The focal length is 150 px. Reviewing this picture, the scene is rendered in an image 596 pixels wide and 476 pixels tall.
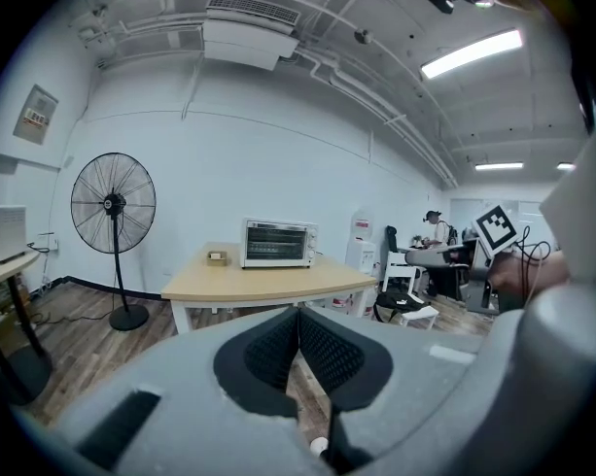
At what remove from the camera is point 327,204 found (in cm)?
188.6

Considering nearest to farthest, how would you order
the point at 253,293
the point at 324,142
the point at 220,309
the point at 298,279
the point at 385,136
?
the point at 253,293, the point at 298,279, the point at 220,309, the point at 324,142, the point at 385,136

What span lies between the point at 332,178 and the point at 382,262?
181.4 centimetres

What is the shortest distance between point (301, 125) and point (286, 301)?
2.006 metres

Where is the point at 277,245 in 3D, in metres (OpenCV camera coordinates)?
(-0.110, 0.039, 0.785)

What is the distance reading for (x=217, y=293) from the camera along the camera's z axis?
462mm

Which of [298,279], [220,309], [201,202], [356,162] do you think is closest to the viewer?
[298,279]

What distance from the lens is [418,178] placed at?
2.803 meters

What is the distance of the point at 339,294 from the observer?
27.28 inches

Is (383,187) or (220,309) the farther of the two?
(383,187)

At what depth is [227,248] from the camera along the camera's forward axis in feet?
3.811

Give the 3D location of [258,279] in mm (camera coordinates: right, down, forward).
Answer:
(-180, 187, 639)

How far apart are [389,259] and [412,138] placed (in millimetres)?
2447

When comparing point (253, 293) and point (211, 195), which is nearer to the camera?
point (253, 293)

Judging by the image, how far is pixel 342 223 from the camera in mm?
2024

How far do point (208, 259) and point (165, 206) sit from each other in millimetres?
1085

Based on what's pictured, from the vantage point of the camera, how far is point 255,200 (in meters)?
1.530

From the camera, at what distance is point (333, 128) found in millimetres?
1801

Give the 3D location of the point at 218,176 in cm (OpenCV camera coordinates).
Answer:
(-82.7, -64.0, 134.7)

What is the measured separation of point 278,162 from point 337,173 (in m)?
0.841

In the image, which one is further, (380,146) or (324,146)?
(380,146)

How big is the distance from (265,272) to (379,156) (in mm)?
2707

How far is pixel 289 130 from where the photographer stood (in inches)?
61.67
